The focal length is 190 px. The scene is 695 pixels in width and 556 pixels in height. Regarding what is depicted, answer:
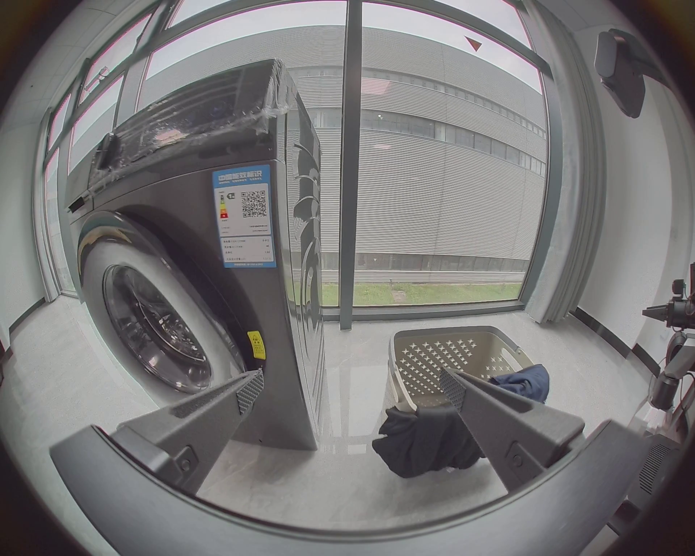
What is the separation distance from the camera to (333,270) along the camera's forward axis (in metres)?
1.03

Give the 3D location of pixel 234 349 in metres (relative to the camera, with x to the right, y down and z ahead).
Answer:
(-0.142, 0.090, 0.207)

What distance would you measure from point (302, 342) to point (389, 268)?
0.85m

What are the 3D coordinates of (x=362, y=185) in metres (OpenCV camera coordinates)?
(0.079, -0.460, 0.883)

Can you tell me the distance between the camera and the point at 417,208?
3.091 feet

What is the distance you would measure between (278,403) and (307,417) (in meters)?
0.08

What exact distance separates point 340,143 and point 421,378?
102.1 centimetres

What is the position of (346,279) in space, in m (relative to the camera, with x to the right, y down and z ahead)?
(0.001, 0.011, 0.912)

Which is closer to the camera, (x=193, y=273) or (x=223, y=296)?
(x=193, y=273)

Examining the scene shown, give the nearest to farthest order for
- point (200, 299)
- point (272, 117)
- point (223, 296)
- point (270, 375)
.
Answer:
point (272, 117)
point (200, 299)
point (223, 296)
point (270, 375)

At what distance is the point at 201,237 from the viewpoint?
0.18m

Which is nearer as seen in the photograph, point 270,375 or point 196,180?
point 196,180

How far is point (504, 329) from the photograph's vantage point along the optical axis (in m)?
0.98

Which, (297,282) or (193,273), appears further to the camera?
(297,282)

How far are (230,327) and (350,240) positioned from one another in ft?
2.24

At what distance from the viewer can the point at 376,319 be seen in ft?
3.63

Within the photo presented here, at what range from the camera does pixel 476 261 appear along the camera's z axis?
3.576 feet

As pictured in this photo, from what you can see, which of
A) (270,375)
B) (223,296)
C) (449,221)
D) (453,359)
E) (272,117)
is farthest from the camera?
(449,221)

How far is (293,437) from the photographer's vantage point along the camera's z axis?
0.40 metres

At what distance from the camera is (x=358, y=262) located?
104.4cm

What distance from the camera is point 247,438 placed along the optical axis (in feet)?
1.35

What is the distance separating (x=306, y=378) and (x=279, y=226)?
0.917 ft

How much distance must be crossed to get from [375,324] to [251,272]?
0.96 m
